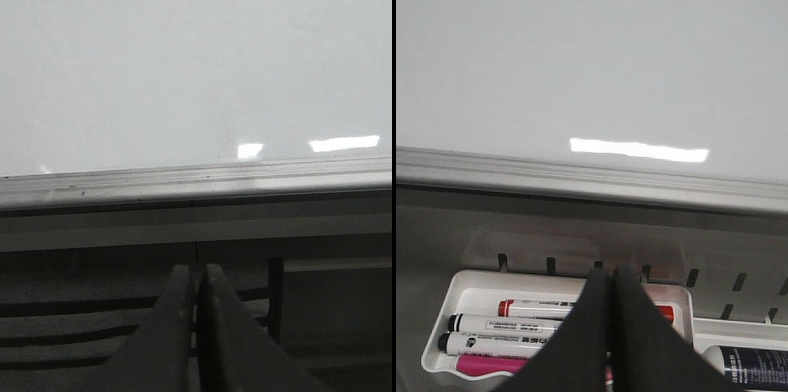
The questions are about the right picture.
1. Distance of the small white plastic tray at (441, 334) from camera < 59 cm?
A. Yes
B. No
A
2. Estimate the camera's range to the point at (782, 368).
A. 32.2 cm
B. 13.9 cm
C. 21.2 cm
A
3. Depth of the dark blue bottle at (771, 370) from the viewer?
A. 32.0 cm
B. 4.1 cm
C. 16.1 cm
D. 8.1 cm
A
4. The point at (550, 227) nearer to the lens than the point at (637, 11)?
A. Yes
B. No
B
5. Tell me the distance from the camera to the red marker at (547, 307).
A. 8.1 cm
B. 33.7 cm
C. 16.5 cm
B
